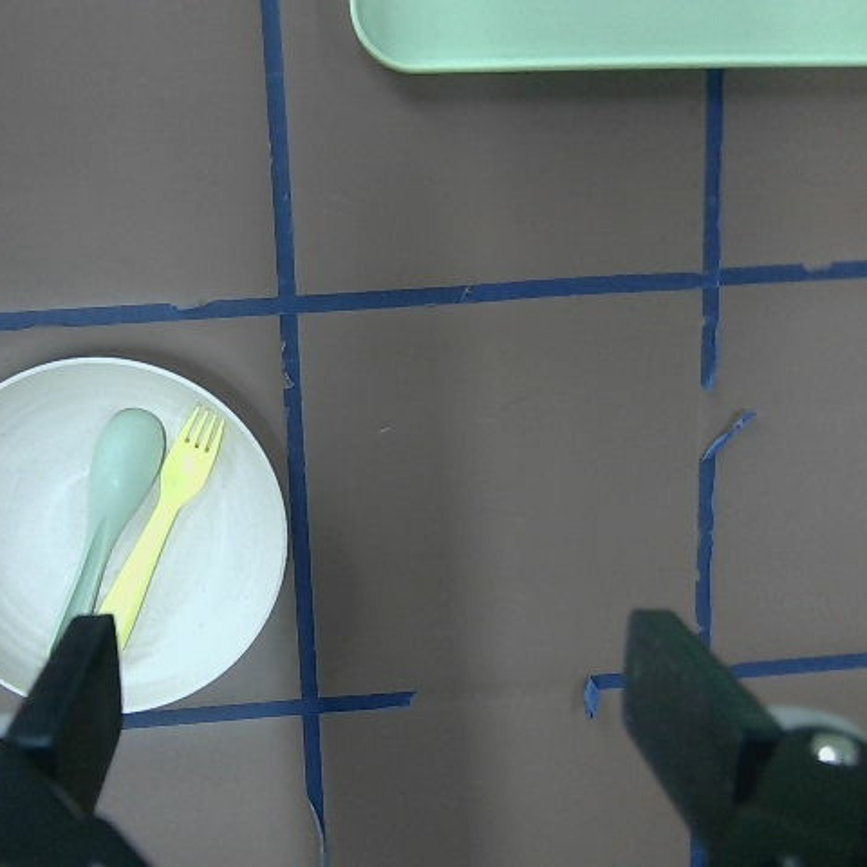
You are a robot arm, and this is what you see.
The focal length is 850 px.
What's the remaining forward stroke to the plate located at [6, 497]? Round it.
12 inches

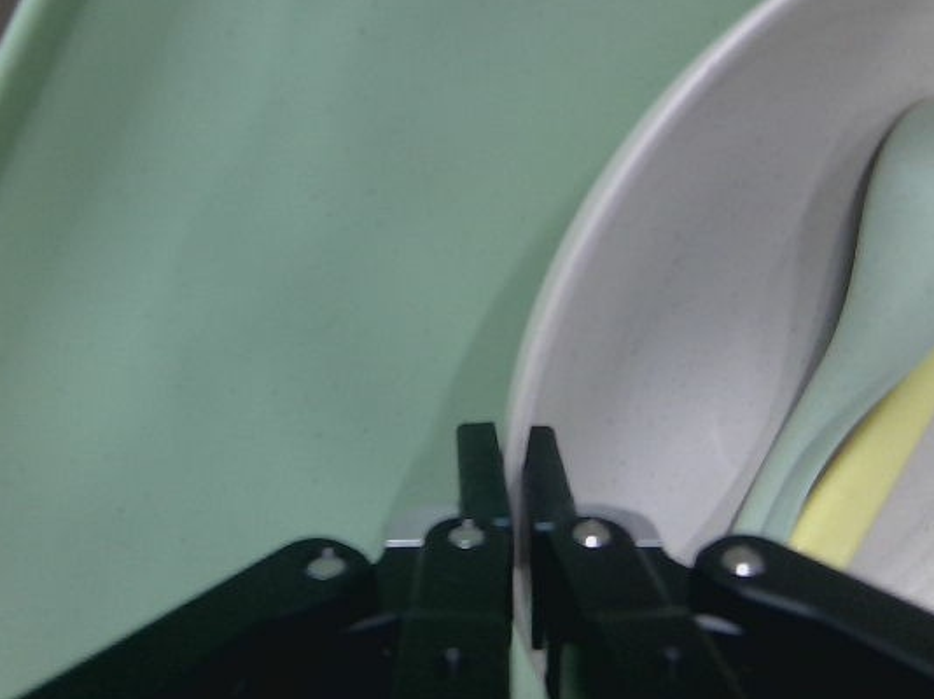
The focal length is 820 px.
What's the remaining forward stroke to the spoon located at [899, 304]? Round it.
1 inch

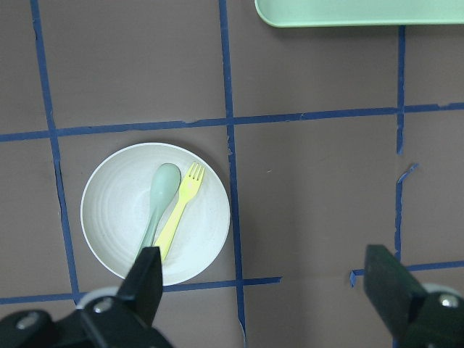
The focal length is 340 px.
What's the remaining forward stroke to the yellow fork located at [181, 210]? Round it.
12 inches

